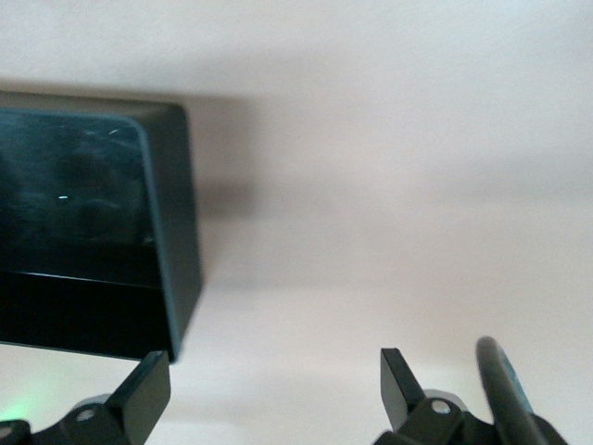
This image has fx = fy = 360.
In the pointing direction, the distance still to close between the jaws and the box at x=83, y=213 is 0.211 m.
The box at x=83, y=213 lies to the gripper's left.
